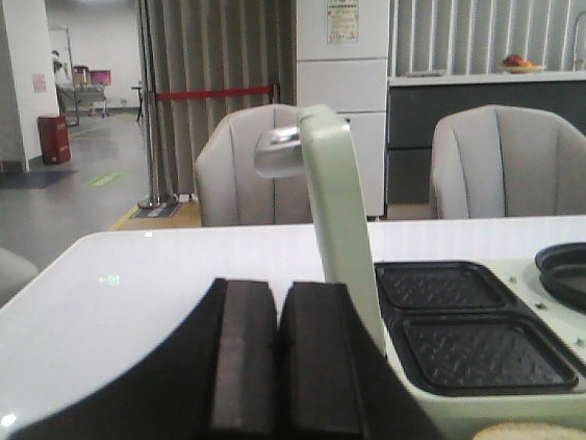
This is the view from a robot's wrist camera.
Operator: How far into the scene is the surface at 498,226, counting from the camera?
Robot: about 909 mm
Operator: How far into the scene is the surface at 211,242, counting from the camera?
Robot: about 868 mm
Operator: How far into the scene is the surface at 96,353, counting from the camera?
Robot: about 539 mm
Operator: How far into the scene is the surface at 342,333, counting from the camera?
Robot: about 96 mm
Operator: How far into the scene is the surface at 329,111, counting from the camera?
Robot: about 418 mm
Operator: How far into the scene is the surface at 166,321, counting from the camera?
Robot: about 605 mm
